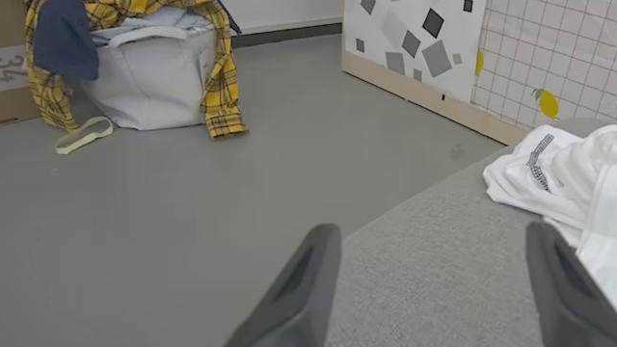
Q1. Can you tell if the spot at pixel (402,228) is more than 60 centimeters away from the camera? (Y/N)
A1. N.

Q2. Can you tell if the spot at pixel (523,201) is more than 10 centimeters away from the camera? (Y/N)
A2. Y.

Q3. Can you tell if the spot at pixel (374,279) is more than 10 centimeters away from the camera? (Y/N)
A3. Y.

Q4. Can you tell if the spot at pixel (377,146) is more than 200 centimeters away from the camera? (Y/N)
A4. N.

Q5. Can you tell if the spot at pixel (278,184) is more than 70 centimeters away from the camera? (Y/N)
A5. Y.

